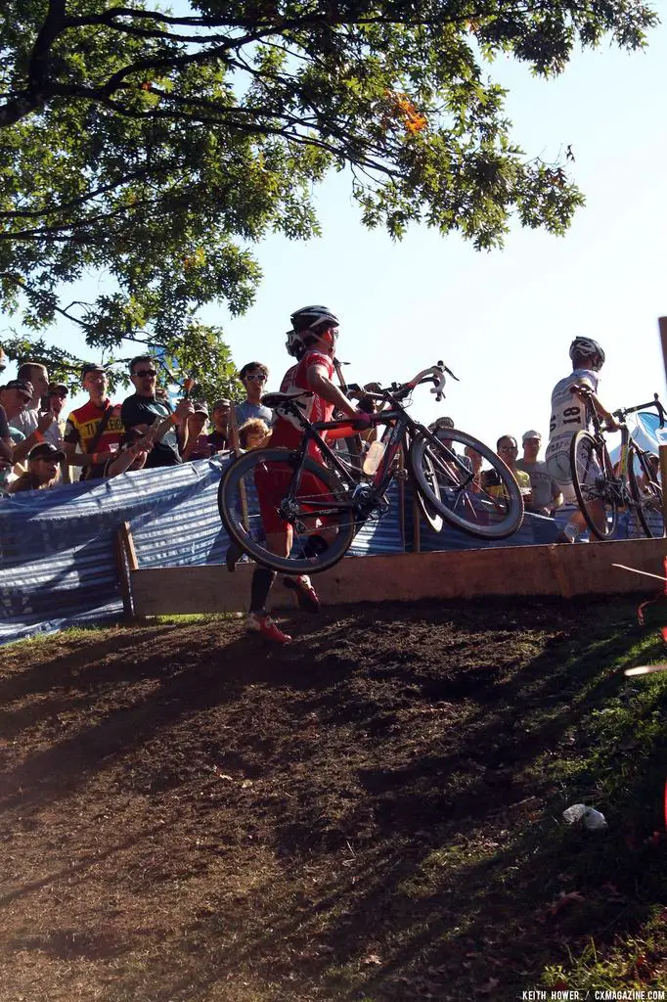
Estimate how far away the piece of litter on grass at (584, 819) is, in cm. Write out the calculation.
Opposite edges: (563, 811), (607, 824)
Physical size ≈ 22.3 cm
Size in the image = √((607 - 563)² + (824 - 811)²) = 46 px
Focal length ≈ 1190 px
Depth = focal length · physical size / size in the image = 1190 · 22.3 / 46 = 576.9 cm
